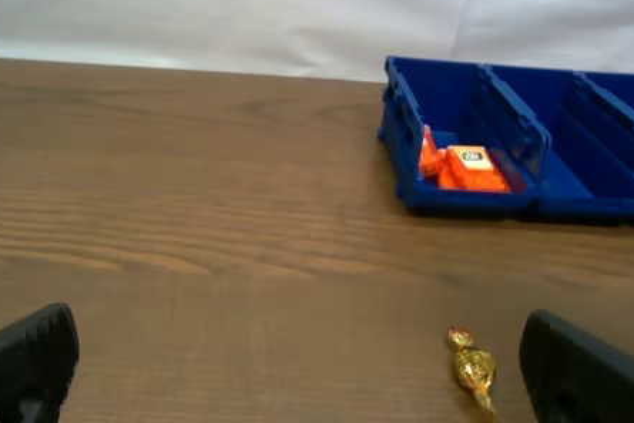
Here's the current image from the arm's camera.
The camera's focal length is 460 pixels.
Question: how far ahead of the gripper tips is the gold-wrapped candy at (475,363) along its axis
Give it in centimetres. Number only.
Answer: 12.3

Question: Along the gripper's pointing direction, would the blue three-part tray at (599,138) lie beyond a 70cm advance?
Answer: No.

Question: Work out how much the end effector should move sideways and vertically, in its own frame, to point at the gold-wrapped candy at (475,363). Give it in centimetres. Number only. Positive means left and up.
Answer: (-10.0, -14.5)

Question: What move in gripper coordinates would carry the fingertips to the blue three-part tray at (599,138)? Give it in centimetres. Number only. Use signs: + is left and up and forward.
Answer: (-26.5, -9.1, 33.8)

